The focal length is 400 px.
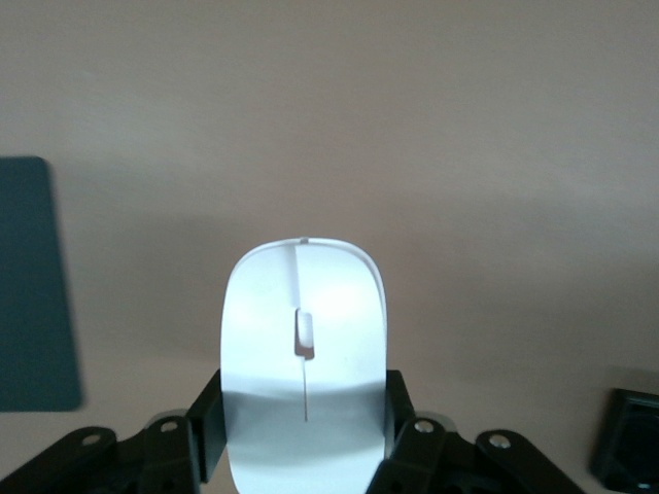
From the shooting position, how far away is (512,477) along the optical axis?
0.093m

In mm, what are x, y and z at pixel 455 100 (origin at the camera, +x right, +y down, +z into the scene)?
(88, -108, 285)

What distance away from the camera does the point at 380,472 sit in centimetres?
8.8

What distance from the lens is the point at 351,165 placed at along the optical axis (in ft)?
0.962

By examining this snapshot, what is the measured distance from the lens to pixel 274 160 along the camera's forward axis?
11.54 inches

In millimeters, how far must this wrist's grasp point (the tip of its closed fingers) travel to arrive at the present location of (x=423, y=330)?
172

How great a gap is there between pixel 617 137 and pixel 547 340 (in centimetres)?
16.1

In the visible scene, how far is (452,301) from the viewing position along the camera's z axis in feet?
1.019

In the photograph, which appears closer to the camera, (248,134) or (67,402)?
(248,134)

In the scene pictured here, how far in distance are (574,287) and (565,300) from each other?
0.037 feet

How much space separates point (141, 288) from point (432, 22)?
29.2 cm

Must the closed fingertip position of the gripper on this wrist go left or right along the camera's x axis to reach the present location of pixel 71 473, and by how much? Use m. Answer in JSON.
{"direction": "left", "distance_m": 0.051}

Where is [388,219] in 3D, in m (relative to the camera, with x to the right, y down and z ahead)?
(0.042, -0.024, 0.300)

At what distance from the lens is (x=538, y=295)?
1.016 feet

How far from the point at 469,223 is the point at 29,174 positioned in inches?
13.04

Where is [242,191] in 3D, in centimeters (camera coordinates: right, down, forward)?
(-6.7, -4.4, 29.7)

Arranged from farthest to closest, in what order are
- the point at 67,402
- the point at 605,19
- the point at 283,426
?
the point at 67,402
the point at 605,19
the point at 283,426

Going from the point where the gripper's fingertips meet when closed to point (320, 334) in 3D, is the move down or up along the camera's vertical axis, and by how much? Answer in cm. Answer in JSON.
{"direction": "up", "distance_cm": 3.3}

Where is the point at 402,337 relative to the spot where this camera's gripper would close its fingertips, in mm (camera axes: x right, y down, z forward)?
(65, 6, 152)

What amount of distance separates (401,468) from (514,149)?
26.4 cm

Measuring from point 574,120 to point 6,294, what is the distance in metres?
0.451

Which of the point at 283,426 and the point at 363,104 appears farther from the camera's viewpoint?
the point at 363,104

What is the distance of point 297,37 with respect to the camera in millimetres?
279

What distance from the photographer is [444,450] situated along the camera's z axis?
0.351ft

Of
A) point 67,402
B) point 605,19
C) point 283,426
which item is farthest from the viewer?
point 67,402

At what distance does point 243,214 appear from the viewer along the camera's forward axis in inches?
11.82

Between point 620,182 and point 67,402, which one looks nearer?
point 620,182
